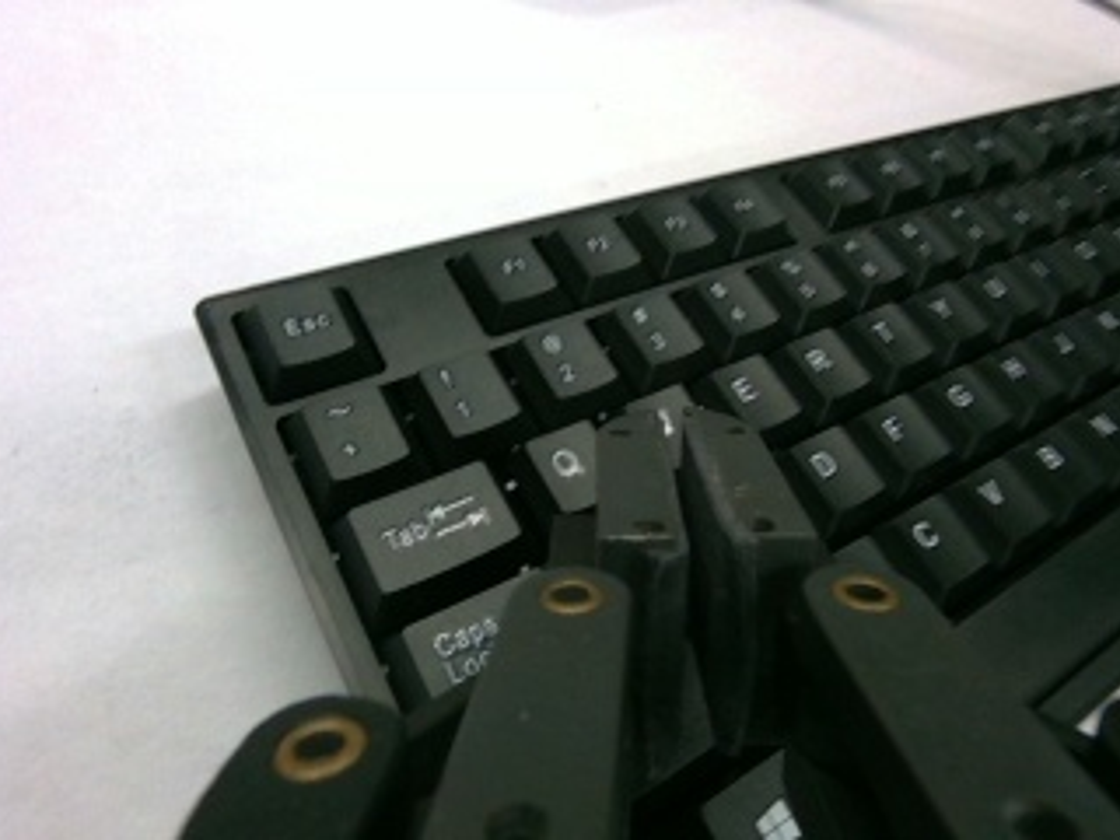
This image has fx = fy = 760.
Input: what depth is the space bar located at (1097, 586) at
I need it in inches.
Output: approximately 5.3 in
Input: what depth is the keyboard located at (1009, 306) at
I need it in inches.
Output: approximately 6.6 in
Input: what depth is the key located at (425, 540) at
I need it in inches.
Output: approximately 4.3 in
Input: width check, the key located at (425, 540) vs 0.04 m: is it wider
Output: nope
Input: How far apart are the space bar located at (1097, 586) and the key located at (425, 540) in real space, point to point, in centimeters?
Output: approximately 11.7 cm
